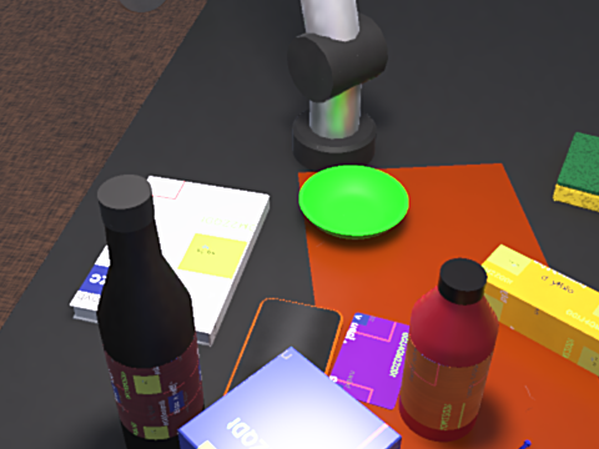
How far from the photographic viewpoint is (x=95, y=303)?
66.9 cm

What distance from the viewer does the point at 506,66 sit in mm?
992

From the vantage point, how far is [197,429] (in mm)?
357

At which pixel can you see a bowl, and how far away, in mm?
(353,201), 791 mm

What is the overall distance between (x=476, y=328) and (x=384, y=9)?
0.685 meters

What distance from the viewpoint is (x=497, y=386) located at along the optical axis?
631mm

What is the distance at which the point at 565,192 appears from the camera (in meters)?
0.788

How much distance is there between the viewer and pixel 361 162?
0.825 m

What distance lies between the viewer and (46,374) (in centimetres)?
63.4

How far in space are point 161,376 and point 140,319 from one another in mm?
49

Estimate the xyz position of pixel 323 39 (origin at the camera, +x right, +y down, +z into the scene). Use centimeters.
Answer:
(2.2, -17.1, 74.5)

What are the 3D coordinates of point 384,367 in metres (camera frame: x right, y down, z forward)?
(0.067, 0.113, 0.642)

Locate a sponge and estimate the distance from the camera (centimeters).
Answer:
[594, 173], 79.2 centimeters

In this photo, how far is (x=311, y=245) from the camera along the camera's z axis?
29.49 inches
